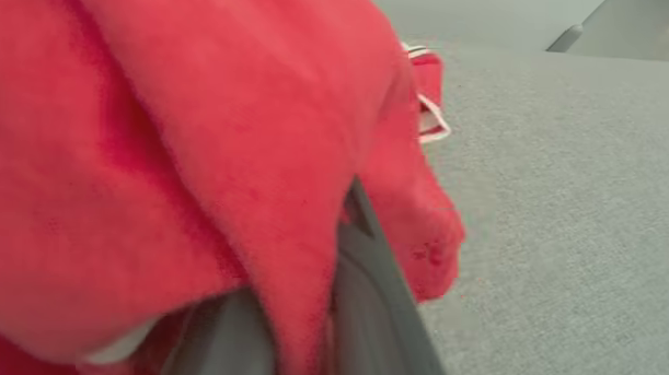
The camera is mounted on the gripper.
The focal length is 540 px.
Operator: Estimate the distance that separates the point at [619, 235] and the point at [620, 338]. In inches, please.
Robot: 3.2
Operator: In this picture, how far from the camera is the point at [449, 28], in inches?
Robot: 31.8
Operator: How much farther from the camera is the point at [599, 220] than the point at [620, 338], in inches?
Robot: 2.5
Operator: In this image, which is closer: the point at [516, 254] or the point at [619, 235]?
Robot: point at [516, 254]
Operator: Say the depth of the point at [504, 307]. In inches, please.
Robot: 9.5
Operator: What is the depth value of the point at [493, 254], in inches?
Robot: 10.3
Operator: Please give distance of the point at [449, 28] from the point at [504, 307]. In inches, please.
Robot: 25.4
